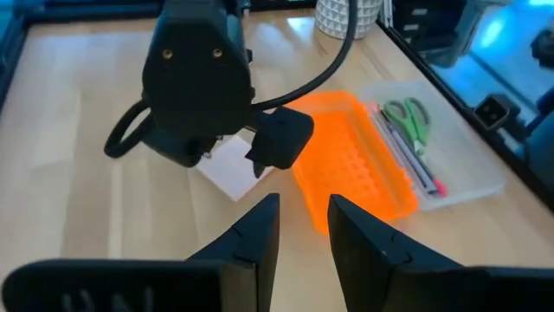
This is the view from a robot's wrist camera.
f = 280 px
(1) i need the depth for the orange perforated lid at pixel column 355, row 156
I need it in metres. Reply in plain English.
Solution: Approximately 0.409 m.
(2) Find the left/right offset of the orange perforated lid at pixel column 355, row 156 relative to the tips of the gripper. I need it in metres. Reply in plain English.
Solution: Maybe 0.099 m right.
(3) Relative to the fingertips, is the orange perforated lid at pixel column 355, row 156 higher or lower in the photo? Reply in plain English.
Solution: In the photo, the orange perforated lid at pixel column 355, row 156 appears higher than the fingertips.
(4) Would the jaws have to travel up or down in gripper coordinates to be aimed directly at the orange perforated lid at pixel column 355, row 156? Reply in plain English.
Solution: The gripper should go down.
